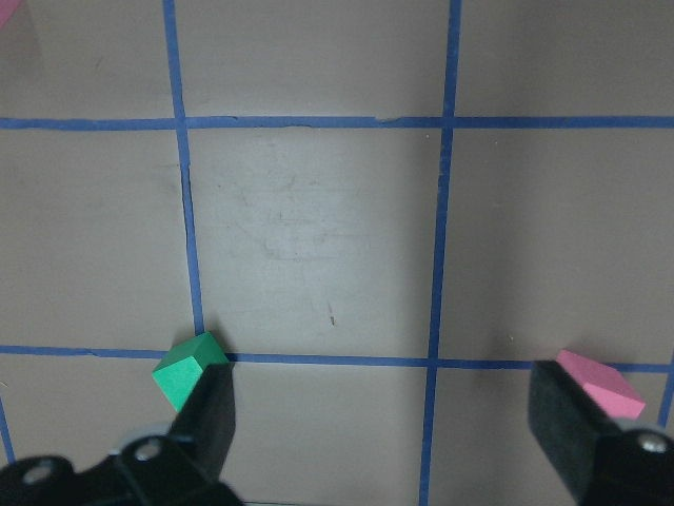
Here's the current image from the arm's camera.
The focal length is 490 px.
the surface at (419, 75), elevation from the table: 0.0 inches
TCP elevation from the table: 12.1 inches
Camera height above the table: 17.6 inches
